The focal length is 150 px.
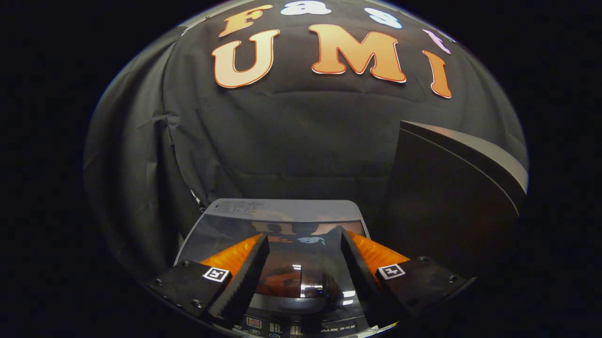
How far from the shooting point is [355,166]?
62.2 centimetres

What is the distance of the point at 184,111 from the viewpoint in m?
0.507

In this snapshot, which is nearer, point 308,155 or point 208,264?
point 208,264

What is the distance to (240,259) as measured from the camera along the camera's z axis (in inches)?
3.64

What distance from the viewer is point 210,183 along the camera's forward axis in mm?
754

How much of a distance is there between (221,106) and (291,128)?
0.343 m

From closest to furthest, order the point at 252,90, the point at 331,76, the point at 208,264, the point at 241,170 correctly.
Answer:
the point at 208,264 → the point at 331,76 → the point at 252,90 → the point at 241,170

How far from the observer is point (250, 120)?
0.566 m

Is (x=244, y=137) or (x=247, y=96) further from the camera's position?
(x=244, y=137)

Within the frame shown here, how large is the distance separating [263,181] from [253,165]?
10.0cm

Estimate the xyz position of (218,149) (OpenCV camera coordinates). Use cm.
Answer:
(-42.6, -14.3, 66.7)

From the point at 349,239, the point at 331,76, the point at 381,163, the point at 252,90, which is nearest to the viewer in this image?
the point at 349,239

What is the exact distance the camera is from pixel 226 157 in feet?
2.241

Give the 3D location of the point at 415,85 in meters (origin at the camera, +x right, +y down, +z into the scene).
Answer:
(0.455, -0.422, 0.394)

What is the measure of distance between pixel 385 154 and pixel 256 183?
2.006 ft

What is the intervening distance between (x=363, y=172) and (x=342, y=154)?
0.137 m

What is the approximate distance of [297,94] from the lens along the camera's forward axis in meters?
0.490

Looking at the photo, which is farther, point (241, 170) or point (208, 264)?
point (241, 170)

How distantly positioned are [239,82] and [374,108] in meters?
0.541

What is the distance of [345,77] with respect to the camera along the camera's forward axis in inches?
17.00

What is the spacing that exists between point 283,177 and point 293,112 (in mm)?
328

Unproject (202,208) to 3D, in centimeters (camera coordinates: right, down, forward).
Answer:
(-63.6, 23.8, 78.5)

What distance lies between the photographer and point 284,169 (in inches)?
26.25
